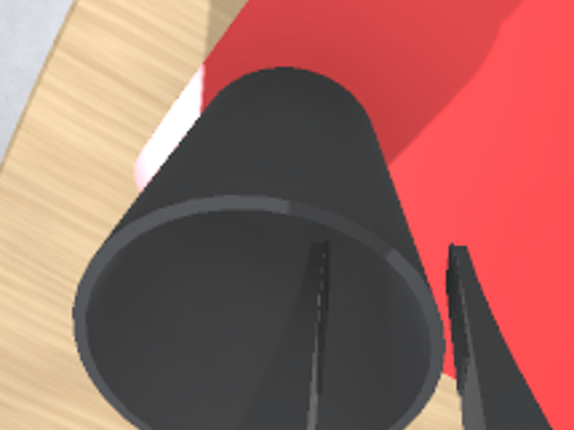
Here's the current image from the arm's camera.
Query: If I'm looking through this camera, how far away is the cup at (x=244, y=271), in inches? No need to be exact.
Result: Around 9 inches
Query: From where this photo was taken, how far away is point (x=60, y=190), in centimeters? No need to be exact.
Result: Around 25 centimeters
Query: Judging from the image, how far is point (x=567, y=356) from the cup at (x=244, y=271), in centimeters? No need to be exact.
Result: Around 13 centimeters
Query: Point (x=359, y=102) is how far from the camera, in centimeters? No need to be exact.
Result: Around 23 centimeters
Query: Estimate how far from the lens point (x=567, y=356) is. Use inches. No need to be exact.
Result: Around 11 inches
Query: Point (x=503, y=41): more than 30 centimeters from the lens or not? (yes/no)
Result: No
